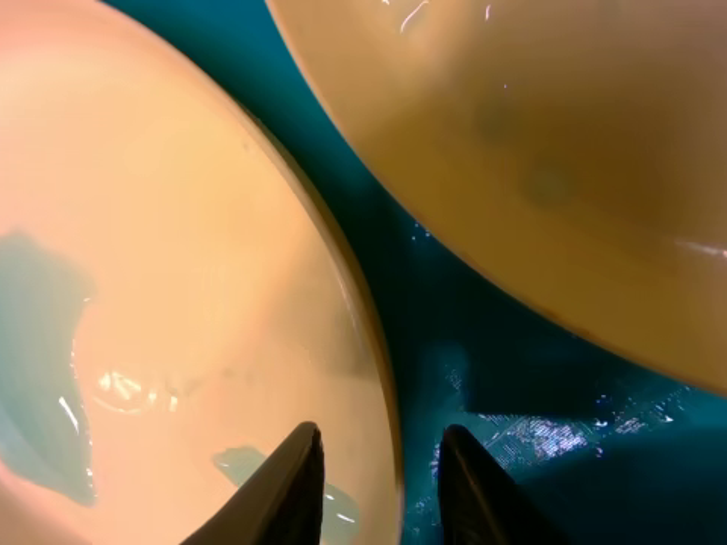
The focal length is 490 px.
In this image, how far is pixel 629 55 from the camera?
7.5cm

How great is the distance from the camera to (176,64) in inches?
3.97

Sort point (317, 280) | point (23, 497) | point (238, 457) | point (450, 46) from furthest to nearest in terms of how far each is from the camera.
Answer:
point (23, 497), point (238, 457), point (317, 280), point (450, 46)

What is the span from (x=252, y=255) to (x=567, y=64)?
7.3 centimetres

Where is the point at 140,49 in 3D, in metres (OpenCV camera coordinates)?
(-0.046, -0.046, 0.102)

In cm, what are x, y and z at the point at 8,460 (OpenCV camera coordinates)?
(-11.8, 6.3, 16.6)

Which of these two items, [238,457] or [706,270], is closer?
[706,270]

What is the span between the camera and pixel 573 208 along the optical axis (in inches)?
3.35

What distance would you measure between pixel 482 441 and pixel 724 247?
0.06 metres

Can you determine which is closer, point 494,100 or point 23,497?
point 494,100

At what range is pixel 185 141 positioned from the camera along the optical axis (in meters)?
0.11

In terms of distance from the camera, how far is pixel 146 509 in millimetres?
149

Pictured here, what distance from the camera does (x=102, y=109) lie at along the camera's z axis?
0.11m

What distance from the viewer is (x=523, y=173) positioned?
0.286 ft

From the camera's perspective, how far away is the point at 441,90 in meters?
0.09

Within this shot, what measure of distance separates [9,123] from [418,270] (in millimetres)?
110

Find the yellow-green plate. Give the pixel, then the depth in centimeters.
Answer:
(126,227), 12.3 centimeters

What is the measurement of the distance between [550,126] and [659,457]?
6.8 centimetres
